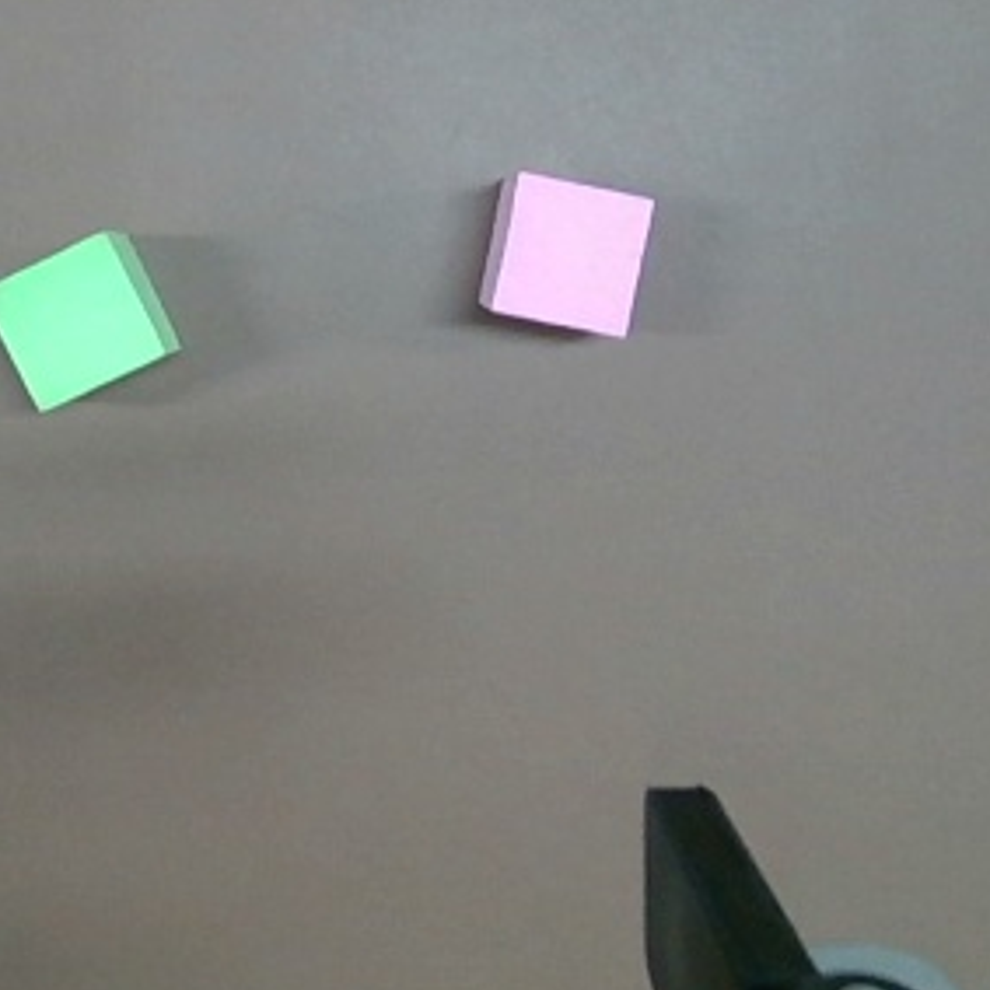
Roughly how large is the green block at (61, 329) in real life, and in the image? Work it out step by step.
Actual size: about 6.8 cm
Endpoints: (8, 355), (153, 286)
Size in pixels = sqrt((153 - 8)^2 + (355 - 286)^2) = 161 px
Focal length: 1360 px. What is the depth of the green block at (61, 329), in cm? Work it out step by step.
Depth = focal length * actual size / size in pixels = 1360 * 6.8 / 161 = 57.4 cm
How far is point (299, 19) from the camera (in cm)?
62.1
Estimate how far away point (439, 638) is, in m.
0.64
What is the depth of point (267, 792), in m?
0.65
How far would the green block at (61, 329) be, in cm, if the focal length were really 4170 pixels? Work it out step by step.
Depth = focal length * actual size / size in pixels = 4170 * 6.8 / 161 = 176.1 cm
